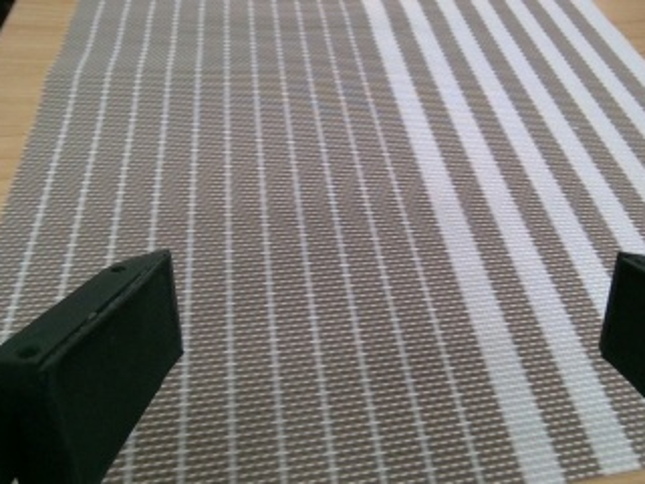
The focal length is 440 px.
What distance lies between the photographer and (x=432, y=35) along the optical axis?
23.2cm

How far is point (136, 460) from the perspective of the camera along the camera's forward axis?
0.114 m

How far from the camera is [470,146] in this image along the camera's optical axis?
0.604 ft

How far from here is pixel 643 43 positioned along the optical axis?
24.1 centimetres

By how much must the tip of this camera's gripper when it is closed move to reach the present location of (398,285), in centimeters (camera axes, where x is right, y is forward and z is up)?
(0.8, 3.2, -0.7)

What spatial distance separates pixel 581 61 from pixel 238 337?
227 mm

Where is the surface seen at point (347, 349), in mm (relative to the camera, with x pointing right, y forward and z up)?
(8, 132, -32)

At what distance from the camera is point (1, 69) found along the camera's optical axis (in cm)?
19.9

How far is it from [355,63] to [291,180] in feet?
0.271

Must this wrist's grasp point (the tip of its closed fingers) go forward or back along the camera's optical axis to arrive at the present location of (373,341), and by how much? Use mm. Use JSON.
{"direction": "forward", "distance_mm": 21}

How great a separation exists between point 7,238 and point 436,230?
5.74 inches

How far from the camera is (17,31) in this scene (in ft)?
0.704

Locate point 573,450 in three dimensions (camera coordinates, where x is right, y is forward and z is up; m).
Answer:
(0.070, 0.117, -0.058)

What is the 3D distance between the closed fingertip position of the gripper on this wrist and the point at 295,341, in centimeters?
3.9

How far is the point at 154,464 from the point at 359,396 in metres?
0.056

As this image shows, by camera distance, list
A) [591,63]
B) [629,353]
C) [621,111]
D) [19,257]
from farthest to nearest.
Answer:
[591,63] > [621,111] > [19,257] > [629,353]

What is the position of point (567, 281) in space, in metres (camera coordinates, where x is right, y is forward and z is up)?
(0.086, 0.148, -0.014)

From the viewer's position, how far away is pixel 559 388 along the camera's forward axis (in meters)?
0.127

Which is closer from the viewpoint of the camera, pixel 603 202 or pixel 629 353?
pixel 629 353

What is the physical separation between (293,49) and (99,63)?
0.088m

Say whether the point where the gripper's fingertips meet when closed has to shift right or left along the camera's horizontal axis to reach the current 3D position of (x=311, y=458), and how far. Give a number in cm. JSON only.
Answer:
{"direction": "left", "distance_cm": 2.0}

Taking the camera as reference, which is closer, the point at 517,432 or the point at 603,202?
the point at 517,432

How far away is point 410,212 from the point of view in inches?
6.39

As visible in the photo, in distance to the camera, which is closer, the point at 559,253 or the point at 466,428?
the point at 466,428

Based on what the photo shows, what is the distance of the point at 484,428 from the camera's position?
0.120 m

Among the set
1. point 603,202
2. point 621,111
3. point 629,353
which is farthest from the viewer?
point 621,111

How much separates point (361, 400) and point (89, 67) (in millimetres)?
185
